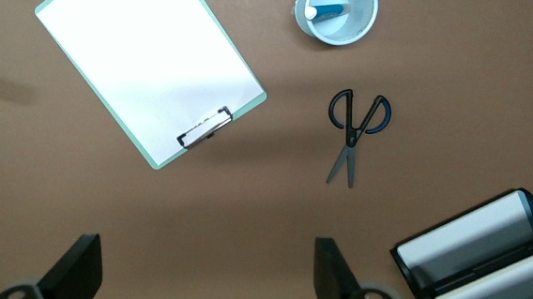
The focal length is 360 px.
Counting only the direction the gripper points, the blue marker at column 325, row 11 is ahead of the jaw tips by 0.338 metres.
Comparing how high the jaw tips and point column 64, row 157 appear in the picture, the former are lower.
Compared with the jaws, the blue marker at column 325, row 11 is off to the right.
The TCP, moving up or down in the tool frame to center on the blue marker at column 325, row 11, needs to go 0.158 metres up.
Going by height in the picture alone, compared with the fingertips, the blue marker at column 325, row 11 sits higher.
